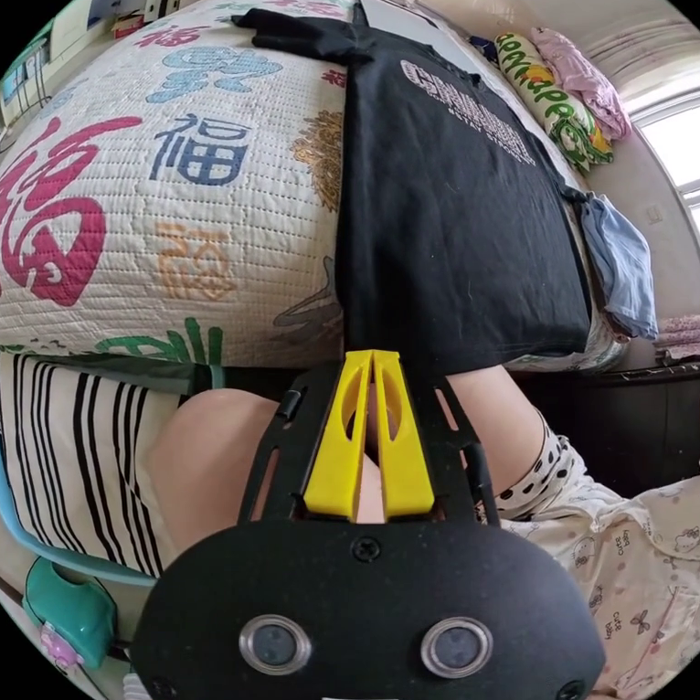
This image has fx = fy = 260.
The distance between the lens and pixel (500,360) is 12.5 in.
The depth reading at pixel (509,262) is 14.0 in.
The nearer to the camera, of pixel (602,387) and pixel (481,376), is pixel (481,376).
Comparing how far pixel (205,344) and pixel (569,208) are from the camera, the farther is pixel (569,208).
